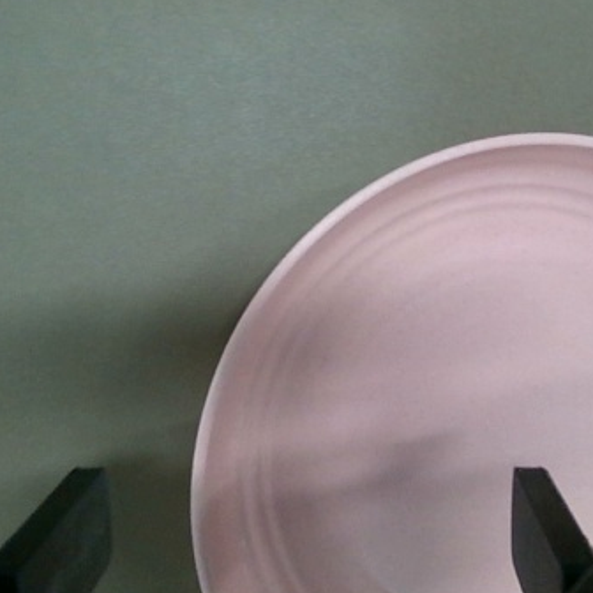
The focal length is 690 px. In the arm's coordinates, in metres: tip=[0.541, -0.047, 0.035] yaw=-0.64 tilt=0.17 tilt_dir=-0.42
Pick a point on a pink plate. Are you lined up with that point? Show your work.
Pink plate: pixel (544, 376)
Going straight down, the gripper lands at: (299, 430)
Offset right in the picture ≈ 0.078 m
Offset up in the picture ≈ 0.009 m
Picture right, in the arm's axes = (cos(yaw), sin(yaw)) = (cos(-0.64), sin(-0.64)) = (0.802, -0.597)
Picture up, in the arm's axes = (-sin(yaw), cos(yaw)) = (0.597, 0.802)
Move = offset right × picture right + offset up × picture up = 0.078 × (0.802, -0.597) + 0.009 × (0.597, 0.802) = (0.068, -0.039) m
Target = tip + move = (0.541, -0.047) + (0.068, -0.039) = (0.609, -0.086) m
Distance to move = √(0.068² + (-0.039)²) = 0.078 m
Lined up (within 0.02 m)? 0.078 ≥ 0.02, so no
